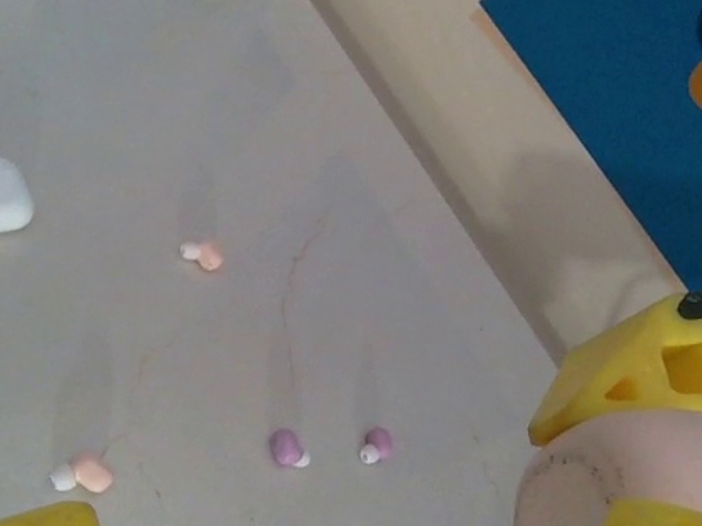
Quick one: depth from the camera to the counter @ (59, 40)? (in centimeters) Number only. 47
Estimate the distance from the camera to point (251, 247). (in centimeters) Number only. 47
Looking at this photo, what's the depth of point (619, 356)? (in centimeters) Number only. 13
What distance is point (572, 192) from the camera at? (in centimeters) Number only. 70
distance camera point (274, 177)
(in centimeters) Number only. 54
